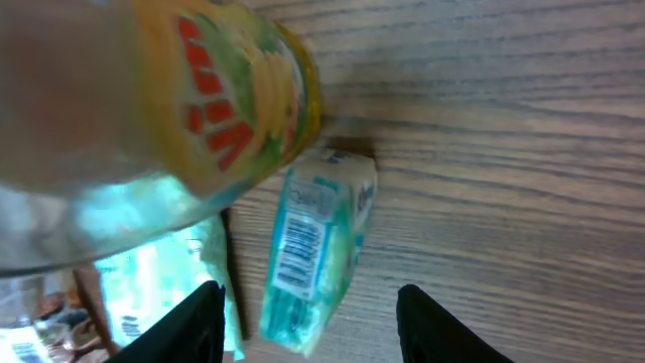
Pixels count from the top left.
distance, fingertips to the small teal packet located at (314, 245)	24 mm
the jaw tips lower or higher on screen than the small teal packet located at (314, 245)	lower
